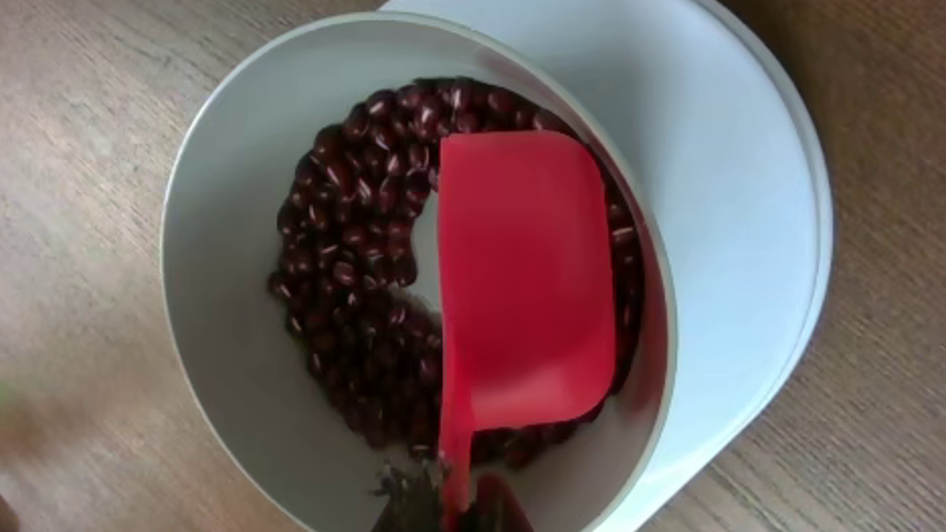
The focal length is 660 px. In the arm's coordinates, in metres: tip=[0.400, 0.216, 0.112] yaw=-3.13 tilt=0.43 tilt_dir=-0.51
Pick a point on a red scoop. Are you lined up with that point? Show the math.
Red scoop: pixel (526, 298)
Where the gripper would land: (609, 297)
Gap right in the image ≈ 0.001 m
Gap up in the image ≈ 0.024 m
Image right, in the arm's axes = (cos(yaw), sin(yaw)) = (cos(-3.13), sin(-3.13)) = (-1.000, -0.012)
Image up, in the arm's axes = (-sin(yaw), cos(yaw)) = (0.012, -1.000)
Move = gap right × image right + gap up × image up = 0.001 × (-1.000, -0.012) + 0.024 × (0.012, -1.000) = (-0.001, -0.024) m
Goal = tip + move = (0.400, 0.216) + (-0.001, -0.024) = (0.399, 0.192) m
Distance to move = √((-0.001)² + (-0.024)²) = 0.024 m
Lined up (within 0.02 m)? 0.024 ≥ 0.02, so no
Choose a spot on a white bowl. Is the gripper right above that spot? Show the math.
White bowl: pixel (346, 55)
Where the gripper would land: (609, 297)
Gap right in the image ≈ -0.048 m
Gap up in the image ≈ 0.068 m
Image right, in the arm's axes = (cos(yaw), sin(yaw)) = (cos(-3.13), sin(-3.13)) = (-1.000, -0.012)
Image up, in the arm's axes = (-sin(yaw), cos(yaw)) = (0.012, -1.000)
Move = gap right × image right + gap up × image up = -0.048 × (-1.000, -0.012) + 0.068 × (0.012, -1.000) = (0.049, -0.067) m
Goal = tip + move = (0.400, 0.216) + (0.049, -0.067) = (0.449, 0.149) m
Distance to move = √(0.049² + (-0.067)²) = 0.083 m
Lined up (within 0.02 m)? 0.083 ≥ 0.02, so no
